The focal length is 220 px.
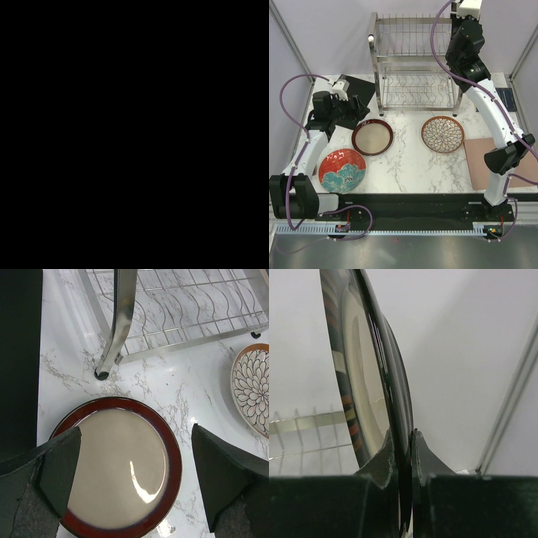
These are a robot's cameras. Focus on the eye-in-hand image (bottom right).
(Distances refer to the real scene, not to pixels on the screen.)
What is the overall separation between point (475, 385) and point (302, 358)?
38.4cm

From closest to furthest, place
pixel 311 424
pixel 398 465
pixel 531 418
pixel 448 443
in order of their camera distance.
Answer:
pixel 398 465 < pixel 311 424 < pixel 531 418 < pixel 448 443

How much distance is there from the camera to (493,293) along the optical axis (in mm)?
406

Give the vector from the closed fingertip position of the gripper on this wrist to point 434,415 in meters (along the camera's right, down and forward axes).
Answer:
(0.076, 0.009, 0.401)

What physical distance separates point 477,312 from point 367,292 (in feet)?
1.249

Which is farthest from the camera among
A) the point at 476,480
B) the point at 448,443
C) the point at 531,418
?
the point at 448,443

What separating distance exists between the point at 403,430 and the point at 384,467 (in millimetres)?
20

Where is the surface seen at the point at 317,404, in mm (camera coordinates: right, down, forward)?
(-162, 2, 417)

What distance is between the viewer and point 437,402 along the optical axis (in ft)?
1.730

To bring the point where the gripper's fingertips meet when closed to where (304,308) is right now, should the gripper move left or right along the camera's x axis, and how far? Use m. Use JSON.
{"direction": "left", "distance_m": 0.147}

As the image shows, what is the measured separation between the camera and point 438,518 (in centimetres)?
3.2

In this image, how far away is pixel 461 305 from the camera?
40.0cm

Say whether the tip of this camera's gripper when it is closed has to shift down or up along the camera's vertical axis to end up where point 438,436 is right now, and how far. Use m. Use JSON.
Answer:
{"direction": "down", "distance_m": 0.072}

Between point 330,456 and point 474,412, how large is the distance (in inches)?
15.13

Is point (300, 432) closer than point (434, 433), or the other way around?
point (300, 432)

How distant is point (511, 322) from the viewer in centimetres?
45.6

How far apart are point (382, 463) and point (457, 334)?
1.300 ft

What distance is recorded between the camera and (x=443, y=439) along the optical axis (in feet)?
2.038

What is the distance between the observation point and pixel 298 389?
1.272 ft

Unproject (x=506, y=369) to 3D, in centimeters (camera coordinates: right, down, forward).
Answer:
(25.4, -8.4, 53.2)

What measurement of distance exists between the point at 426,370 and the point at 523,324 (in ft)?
0.777

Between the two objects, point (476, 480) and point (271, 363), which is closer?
point (476, 480)

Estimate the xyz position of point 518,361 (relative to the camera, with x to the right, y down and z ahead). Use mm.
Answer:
(283, -103, 528)

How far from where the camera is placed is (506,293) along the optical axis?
1.357 ft

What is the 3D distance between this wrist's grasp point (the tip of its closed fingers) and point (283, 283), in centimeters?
28.8

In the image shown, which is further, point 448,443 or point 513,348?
point 448,443

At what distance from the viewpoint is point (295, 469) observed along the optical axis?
507 millimetres
